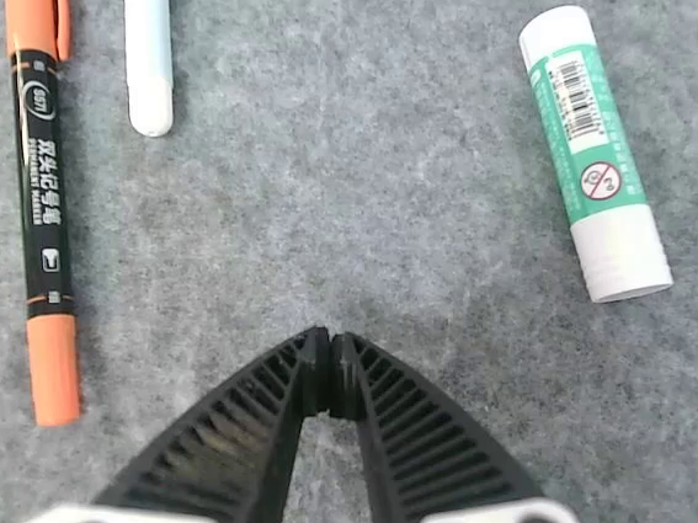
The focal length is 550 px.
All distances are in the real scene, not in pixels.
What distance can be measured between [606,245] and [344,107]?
0.082 m

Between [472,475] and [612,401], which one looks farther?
[612,401]

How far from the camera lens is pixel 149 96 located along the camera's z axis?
157 mm

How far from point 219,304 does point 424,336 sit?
0.179 feet

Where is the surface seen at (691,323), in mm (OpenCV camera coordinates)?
(93, 17, 148)

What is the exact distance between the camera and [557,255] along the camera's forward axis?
0.152 metres

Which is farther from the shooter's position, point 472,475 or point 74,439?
point 74,439

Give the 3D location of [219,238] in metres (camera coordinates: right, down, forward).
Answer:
(-0.035, -0.006, 0.153)

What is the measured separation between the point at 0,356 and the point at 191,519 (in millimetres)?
98

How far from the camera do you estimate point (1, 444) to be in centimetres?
13.9

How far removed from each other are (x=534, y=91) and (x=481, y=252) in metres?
0.050

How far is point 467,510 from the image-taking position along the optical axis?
0.078 m

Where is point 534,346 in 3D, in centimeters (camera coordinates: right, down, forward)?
(4.9, 2.3, 14.6)

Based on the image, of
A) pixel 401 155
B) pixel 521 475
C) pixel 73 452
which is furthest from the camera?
pixel 401 155

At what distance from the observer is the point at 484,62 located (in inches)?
6.59

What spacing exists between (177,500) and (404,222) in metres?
0.095

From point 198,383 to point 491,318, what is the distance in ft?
0.256

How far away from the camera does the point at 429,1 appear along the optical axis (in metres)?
0.173

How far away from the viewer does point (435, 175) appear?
15.8 cm

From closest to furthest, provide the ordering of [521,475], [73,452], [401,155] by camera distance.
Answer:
[521,475], [73,452], [401,155]

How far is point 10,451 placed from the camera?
13.9 centimetres

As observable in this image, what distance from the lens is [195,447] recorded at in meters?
0.091

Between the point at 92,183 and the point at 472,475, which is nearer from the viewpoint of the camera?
the point at 472,475
